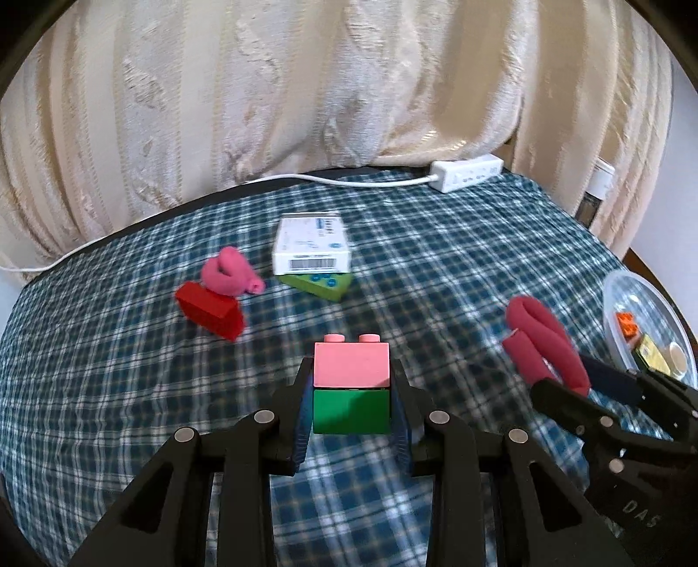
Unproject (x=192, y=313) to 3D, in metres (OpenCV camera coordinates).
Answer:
(-0.133, 0.016, 0.199)

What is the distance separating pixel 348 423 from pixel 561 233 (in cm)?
41.6

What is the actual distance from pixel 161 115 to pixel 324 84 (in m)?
0.241

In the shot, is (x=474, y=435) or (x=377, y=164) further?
(x=377, y=164)

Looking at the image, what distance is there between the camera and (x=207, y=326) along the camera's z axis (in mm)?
202

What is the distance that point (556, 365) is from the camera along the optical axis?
113mm

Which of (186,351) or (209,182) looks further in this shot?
(209,182)

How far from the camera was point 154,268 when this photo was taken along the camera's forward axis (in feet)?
0.866

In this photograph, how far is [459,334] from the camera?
20.2 centimetres

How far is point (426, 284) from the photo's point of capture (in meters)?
0.242

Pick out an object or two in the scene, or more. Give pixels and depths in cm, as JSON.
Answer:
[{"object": "green block", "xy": [321, 284], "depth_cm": 22.2}, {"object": "blue checked cloth", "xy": [458, 271], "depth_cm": 25.3}, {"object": "white box", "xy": [312, 244], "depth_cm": 22.2}, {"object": "pink-over-green stacked block", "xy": [351, 386], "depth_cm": 10.1}, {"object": "red block", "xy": [212, 308], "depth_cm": 18.4}, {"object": "white power strip", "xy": [469, 175], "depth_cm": 37.8}]

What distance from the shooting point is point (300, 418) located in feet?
0.260

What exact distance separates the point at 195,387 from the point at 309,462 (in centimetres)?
10.2

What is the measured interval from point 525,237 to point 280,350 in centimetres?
32.6

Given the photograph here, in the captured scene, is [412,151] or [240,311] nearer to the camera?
[240,311]

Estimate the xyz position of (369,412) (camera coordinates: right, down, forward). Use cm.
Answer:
(0.8, 4.7, 10.0)

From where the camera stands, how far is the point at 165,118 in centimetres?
25.6

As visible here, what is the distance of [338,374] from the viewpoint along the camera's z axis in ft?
0.340
